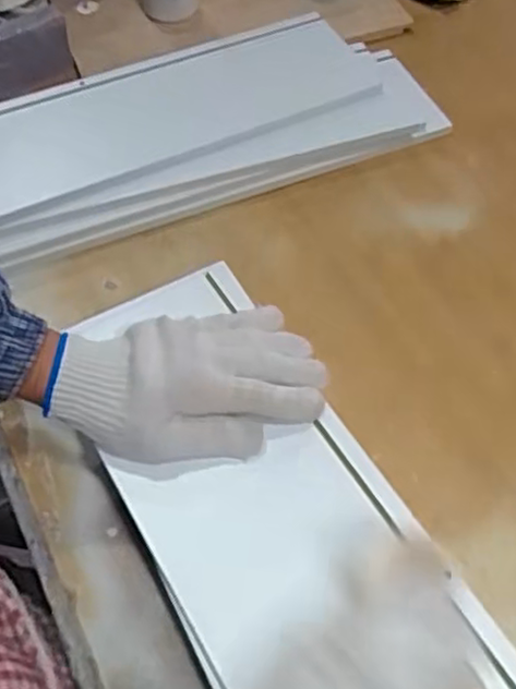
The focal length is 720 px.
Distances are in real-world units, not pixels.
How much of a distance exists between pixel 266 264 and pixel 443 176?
0.703ft

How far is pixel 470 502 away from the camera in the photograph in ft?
1.782

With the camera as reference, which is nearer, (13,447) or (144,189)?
(13,447)

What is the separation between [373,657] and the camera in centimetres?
36.4

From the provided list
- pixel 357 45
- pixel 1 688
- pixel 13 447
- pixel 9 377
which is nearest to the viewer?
pixel 1 688

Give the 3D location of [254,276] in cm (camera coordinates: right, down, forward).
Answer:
(-0.2, -6.3, 66.0)

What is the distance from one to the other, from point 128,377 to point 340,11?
59.2 cm

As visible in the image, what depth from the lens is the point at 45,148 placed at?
0.691m

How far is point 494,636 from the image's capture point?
0.420 metres

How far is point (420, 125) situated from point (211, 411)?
0.419 metres

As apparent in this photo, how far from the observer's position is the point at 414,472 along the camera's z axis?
0.554 m

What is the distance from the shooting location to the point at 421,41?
32.94 inches

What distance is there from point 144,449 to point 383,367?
0.218 meters

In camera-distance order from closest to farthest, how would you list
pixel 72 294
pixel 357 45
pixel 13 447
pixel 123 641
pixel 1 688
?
pixel 1 688
pixel 123 641
pixel 13 447
pixel 72 294
pixel 357 45

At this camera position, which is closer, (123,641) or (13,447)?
(123,641)

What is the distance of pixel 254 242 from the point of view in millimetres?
680

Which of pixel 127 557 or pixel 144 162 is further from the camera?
pixel 144 162

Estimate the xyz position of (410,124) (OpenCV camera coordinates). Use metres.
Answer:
(0.160, -0.230, 0.719)

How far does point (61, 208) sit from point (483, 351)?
1.308ft

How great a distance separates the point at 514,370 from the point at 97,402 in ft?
1.106

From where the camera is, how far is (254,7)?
35.78 inches

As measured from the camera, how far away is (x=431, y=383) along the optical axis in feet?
1.912

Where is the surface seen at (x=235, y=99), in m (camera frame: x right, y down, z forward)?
(-0.024, -0.249, 0.711)
